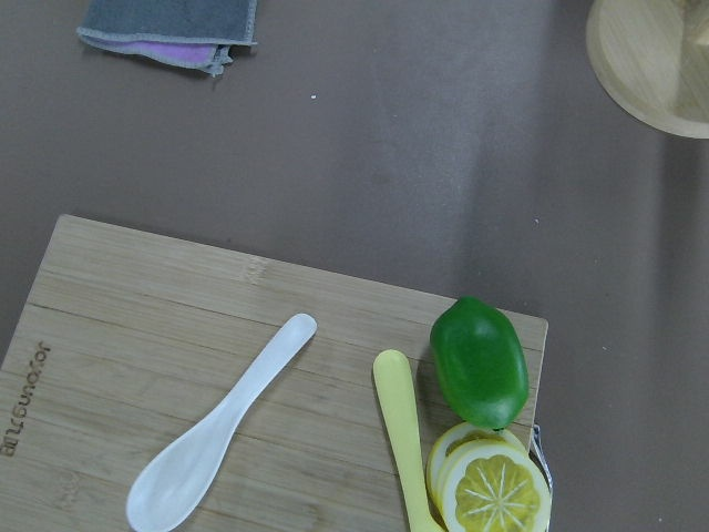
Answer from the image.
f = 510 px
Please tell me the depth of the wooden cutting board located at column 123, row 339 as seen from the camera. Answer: 32.7 cm.
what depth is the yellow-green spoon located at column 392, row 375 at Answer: 30.5 cm.
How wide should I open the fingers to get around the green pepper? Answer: 4.7 cm.
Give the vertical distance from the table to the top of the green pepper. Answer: 5.9 cm.
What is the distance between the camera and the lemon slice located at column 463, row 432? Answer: 29.4 cm.
